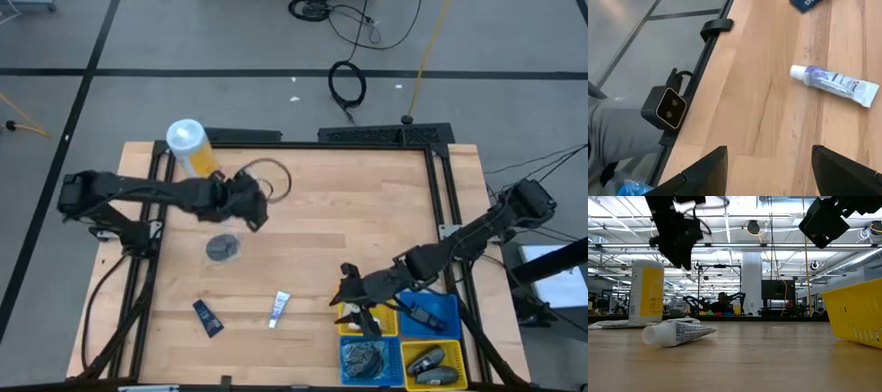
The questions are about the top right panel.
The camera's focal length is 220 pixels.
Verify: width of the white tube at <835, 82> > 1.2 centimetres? Yes
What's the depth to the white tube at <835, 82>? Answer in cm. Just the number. 24.9
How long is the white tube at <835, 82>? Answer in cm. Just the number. 10.2
